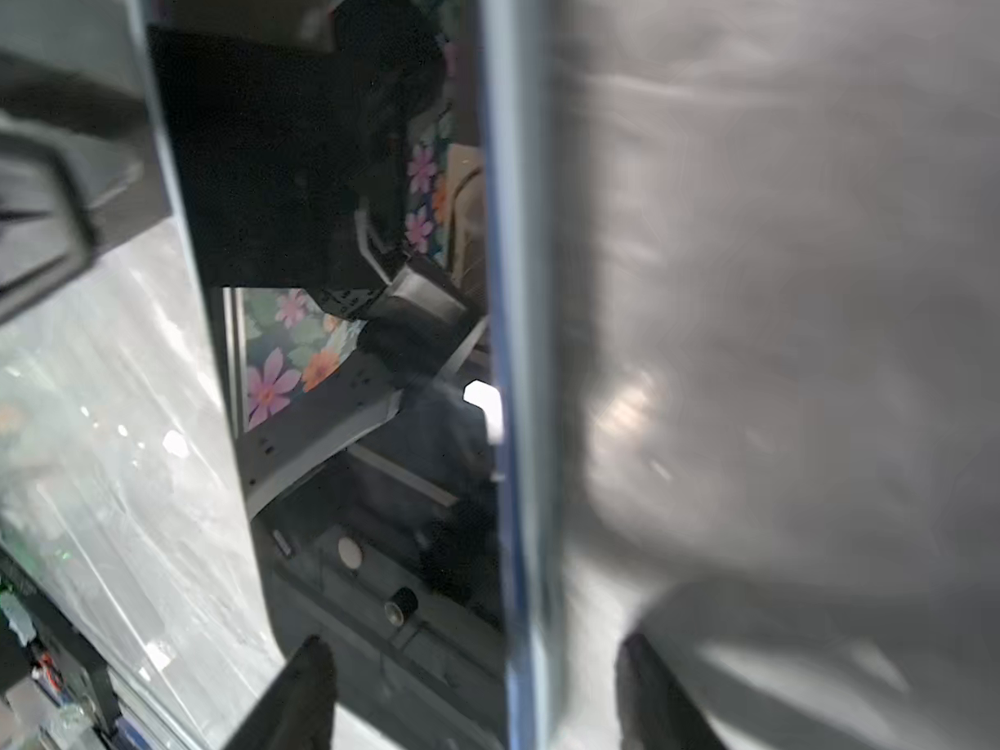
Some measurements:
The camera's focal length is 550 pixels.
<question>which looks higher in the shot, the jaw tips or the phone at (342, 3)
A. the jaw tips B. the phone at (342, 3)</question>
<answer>B</answer>
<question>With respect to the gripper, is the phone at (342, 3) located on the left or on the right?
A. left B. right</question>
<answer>A</answer>
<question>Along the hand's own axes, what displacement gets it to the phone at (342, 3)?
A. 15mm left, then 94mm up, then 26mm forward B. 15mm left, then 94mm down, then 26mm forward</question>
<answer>A</answer>
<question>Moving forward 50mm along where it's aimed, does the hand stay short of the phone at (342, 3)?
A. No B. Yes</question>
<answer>A</answer>
